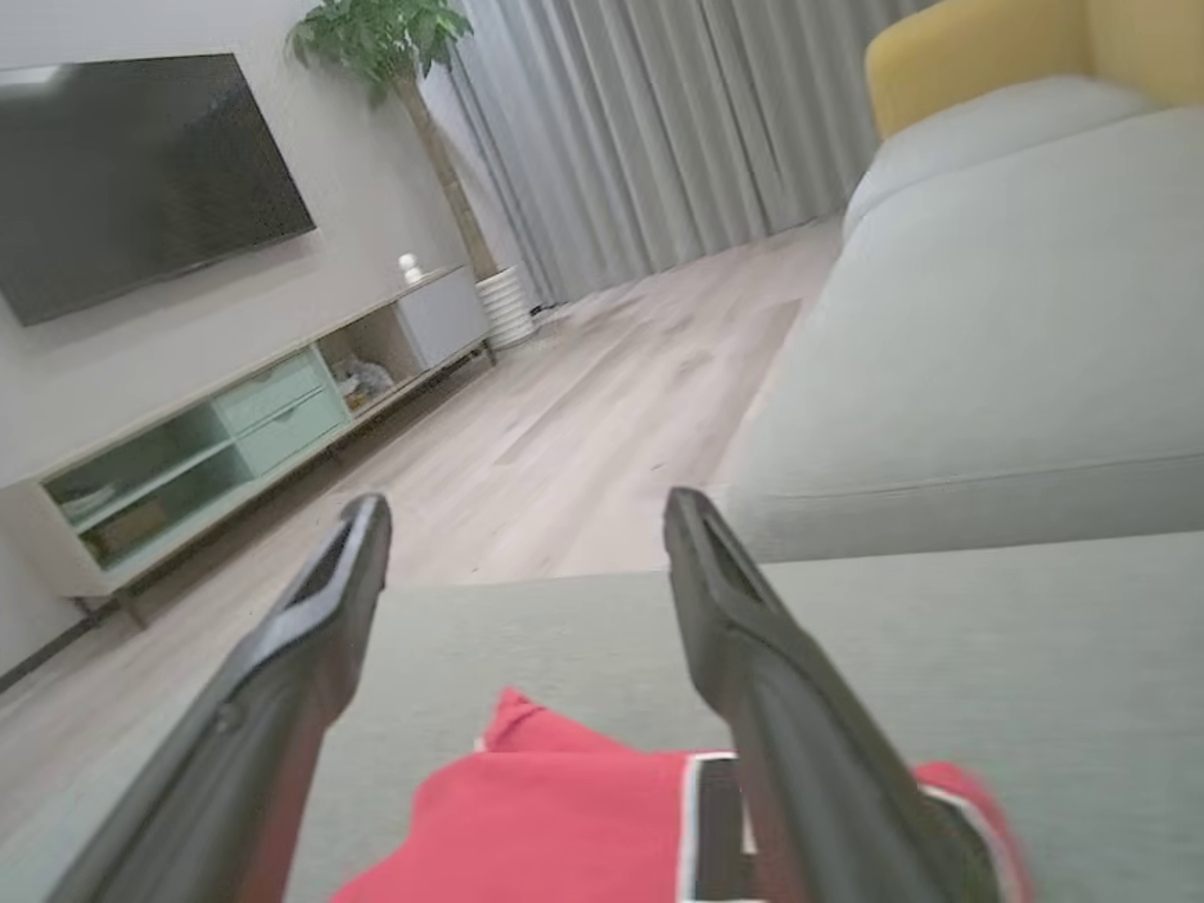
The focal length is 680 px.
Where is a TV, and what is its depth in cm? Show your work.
Position in the image: (108, 171)
Edges: (66, 64), (141, 284)
Span in the image = √((141 − 66)² + (284 − 64)²) = 232 px
True span ≈ 72.6 cm
Depth = focal length × true span ÷ span in the image = 680 × 72.6 ÷ 232 = 212.8 cm
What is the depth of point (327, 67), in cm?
307.2
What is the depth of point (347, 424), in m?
2.465
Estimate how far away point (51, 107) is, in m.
2.056
